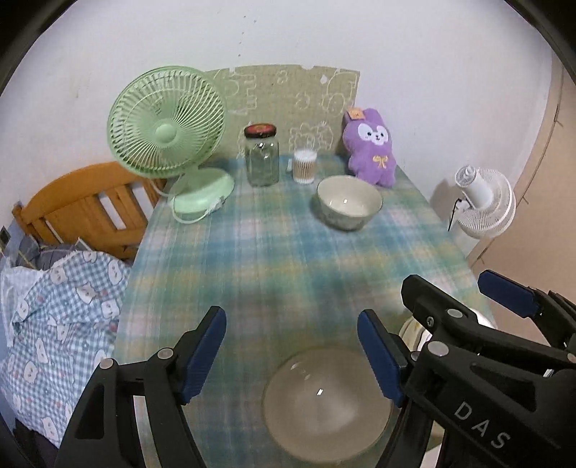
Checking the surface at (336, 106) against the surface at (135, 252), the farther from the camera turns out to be the surface at (135, 252).
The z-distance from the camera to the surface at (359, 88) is 44.7 centimetres.
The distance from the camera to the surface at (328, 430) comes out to 15.8 centimetres.
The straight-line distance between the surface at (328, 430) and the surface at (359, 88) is 68.0 centimetres.
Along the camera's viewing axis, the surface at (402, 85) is 43.0 centimetres out.
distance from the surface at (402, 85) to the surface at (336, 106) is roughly 21.7 centimetres
